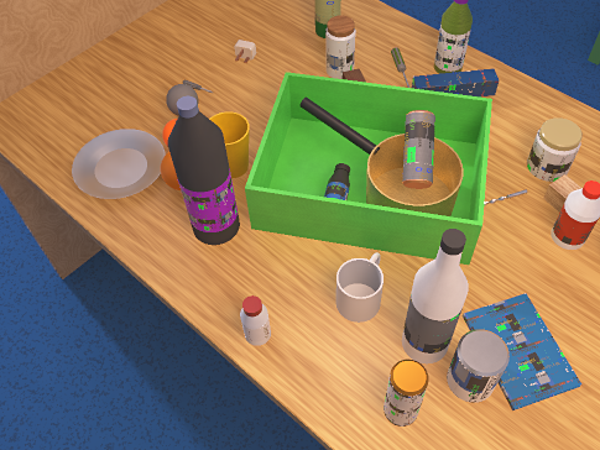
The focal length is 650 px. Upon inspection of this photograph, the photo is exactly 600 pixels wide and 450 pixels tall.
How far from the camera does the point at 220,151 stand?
1015 mm

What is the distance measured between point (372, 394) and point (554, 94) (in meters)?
0.79

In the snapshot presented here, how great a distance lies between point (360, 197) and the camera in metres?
1.23

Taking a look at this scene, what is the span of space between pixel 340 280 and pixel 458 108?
425 mm

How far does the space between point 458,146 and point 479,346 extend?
1.647 feet

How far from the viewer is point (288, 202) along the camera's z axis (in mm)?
1107

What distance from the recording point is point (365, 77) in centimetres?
143.2

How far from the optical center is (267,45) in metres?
1.51

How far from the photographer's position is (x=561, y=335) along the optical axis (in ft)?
3.46

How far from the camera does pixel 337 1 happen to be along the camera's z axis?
144.1cm

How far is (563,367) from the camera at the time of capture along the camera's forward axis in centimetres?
101.1

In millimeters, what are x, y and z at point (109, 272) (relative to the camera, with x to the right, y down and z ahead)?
(-561, 140, 1913)

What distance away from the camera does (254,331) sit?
3.352 feet

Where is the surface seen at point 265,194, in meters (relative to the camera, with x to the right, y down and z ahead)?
(-0.059, -0.052, 1.105)

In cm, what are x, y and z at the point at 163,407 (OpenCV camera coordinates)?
(-34.9, 46.9, 166.8)

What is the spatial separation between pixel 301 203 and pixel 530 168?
0.47 m

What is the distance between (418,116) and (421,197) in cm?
16.1
